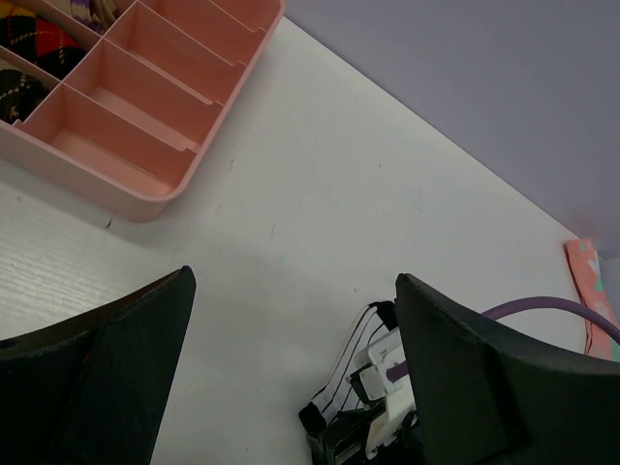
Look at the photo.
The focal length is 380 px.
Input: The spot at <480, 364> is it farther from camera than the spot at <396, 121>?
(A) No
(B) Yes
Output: A
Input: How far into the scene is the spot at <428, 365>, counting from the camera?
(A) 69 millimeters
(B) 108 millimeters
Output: B
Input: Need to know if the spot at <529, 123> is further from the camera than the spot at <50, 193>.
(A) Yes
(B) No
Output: A
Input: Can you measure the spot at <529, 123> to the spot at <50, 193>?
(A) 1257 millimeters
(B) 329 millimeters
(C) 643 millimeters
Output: C
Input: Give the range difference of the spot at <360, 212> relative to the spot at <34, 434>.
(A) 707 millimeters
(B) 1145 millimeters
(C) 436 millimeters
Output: C
